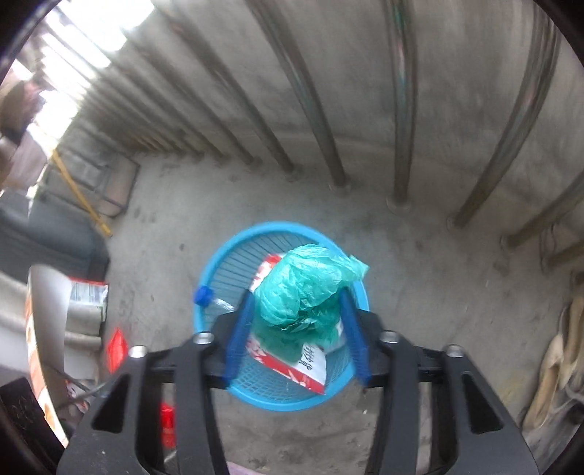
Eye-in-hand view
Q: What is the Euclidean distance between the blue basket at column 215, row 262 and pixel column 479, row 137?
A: 53.3 cm
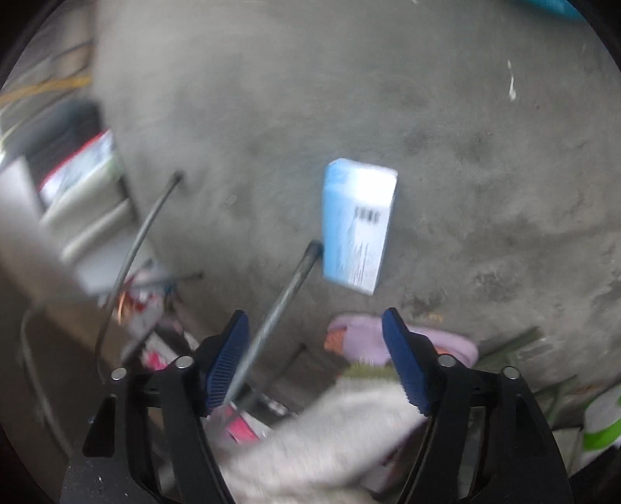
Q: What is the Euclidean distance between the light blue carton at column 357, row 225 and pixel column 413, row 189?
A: 7.1 cm
